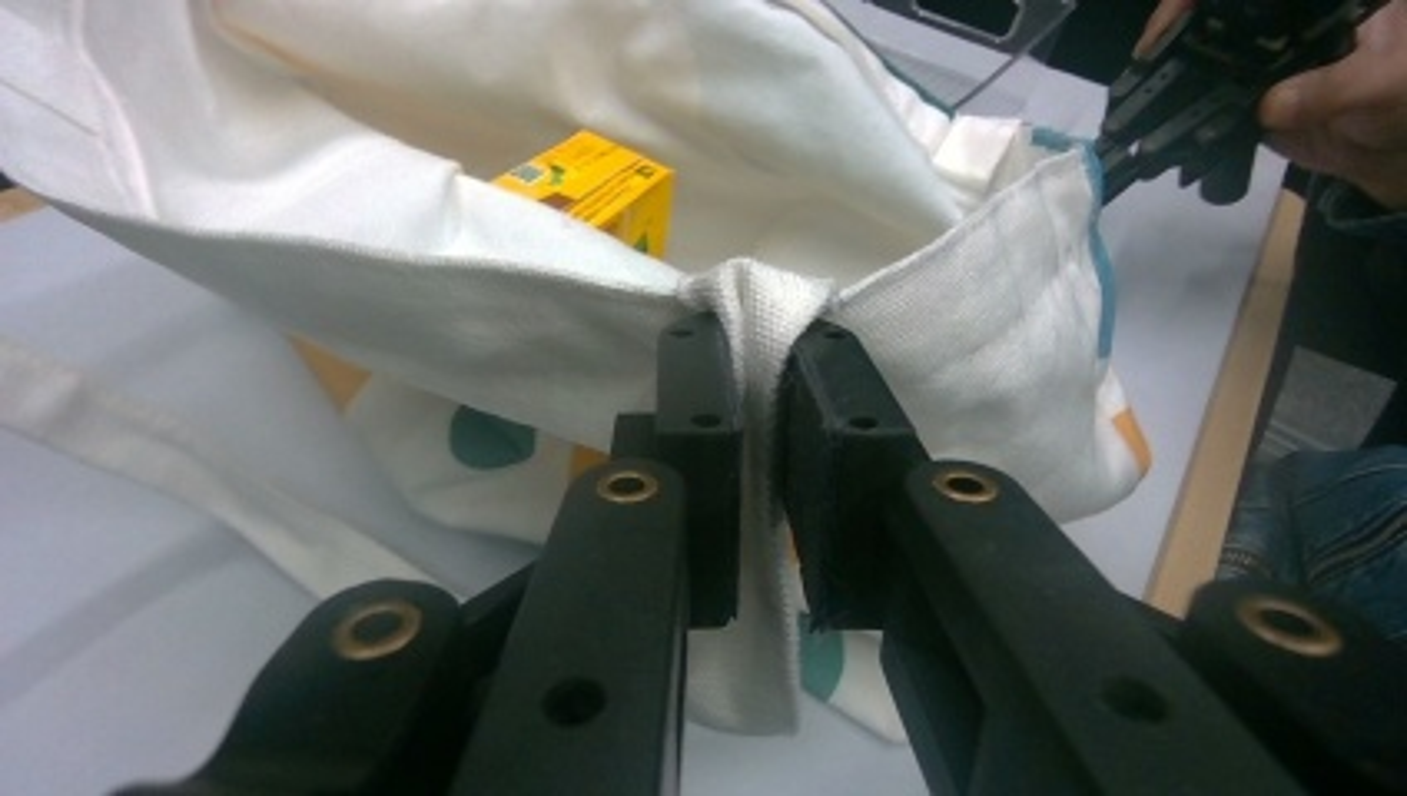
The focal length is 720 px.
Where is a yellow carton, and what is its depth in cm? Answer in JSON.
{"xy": [589, 177], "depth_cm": 23.2}
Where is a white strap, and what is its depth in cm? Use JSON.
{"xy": [121, 436], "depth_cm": 27.3}
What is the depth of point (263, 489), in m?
0.265
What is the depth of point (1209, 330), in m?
0.401
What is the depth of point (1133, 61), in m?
0.363
